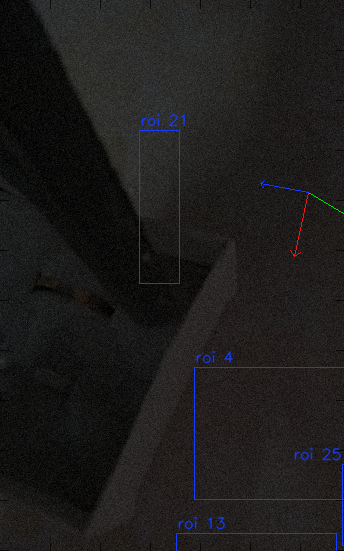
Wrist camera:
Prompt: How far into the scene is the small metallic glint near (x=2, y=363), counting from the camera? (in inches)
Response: Maybe 4.7 inches.

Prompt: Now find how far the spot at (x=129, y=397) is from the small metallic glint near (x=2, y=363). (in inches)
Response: I'd say 1.3 inches.

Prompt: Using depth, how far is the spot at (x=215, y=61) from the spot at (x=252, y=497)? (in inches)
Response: ~6.2 inches

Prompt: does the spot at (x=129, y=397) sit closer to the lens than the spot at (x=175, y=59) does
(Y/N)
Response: Y

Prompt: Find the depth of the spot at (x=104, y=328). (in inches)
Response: 4.8 inches or so.

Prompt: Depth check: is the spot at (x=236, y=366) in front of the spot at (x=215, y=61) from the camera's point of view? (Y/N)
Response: Y

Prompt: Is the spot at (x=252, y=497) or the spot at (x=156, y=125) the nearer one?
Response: The spot at (x=252, y=497) is nearer the lens.

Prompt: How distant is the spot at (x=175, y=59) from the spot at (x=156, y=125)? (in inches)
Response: My estimate is 1.2 inches.

